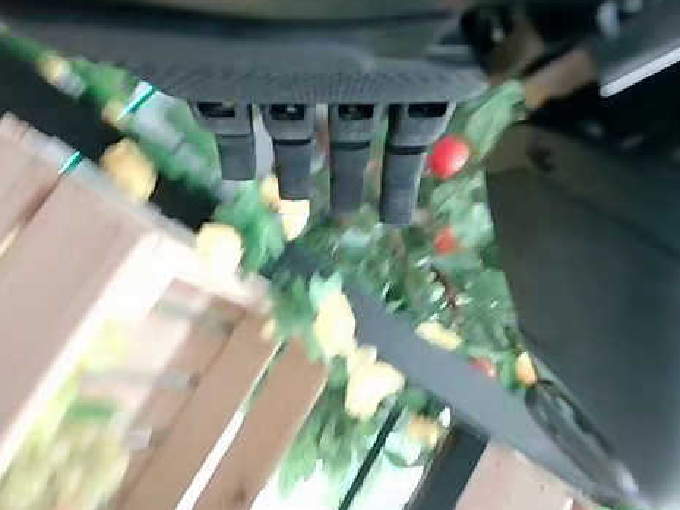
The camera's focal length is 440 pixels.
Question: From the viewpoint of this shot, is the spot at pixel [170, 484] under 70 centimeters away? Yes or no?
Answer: yes

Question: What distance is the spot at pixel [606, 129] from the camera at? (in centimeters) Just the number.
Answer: 6.2

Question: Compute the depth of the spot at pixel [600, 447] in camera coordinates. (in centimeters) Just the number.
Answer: 10.9

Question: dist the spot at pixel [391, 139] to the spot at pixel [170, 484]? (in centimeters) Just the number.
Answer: 55.7

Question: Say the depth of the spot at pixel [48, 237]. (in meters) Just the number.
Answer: 0.193

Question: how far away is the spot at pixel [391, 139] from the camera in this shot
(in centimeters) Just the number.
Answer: 14.5

